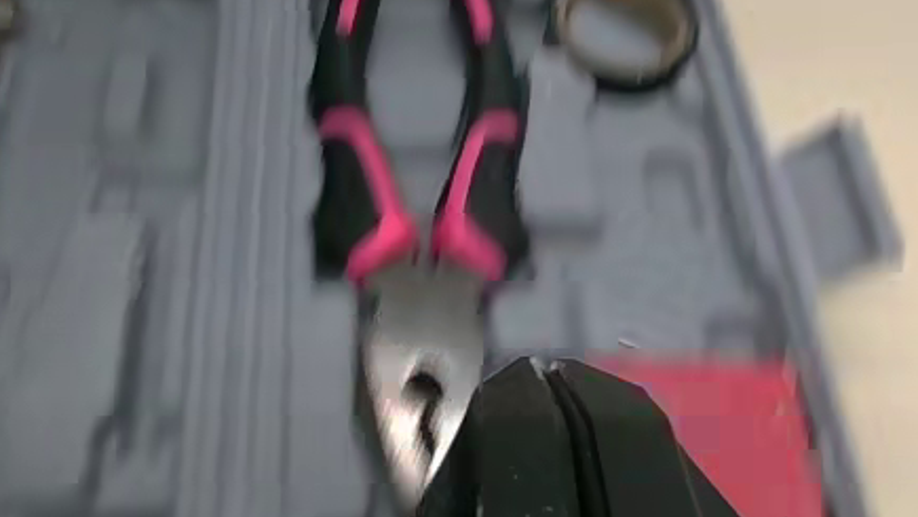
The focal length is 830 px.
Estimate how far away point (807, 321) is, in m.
0.186
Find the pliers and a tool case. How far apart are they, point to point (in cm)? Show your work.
Pliers: at (425, 302), depth: about 17.6 cm
Tool case: at (91, 456), depth: about 15.9 cm
Offset in the image plane: about 7.0 cm
Depth offset = 17.6 - 15.9 = 1.7 cm
Straight-line distance = sqrt(offset in the image plane^2 + depth offset^2) = sqrt(7.0^2 + 1.7^2) = 7.2 cm
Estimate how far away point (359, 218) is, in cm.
17.6
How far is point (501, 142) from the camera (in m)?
0.191
